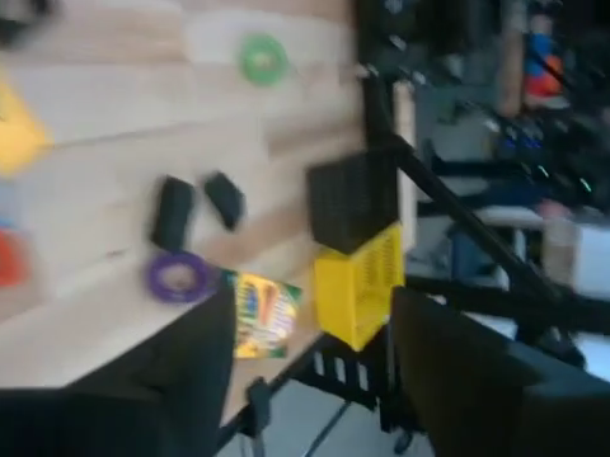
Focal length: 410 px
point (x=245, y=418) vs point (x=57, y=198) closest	point (x=57, y=198)
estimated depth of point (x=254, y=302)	0.36 meters
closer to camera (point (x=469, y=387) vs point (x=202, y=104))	point (x=469, y=387)
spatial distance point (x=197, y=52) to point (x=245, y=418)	0.34 meters
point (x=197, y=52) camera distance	0.32 meters
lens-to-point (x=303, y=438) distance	2.19 meters
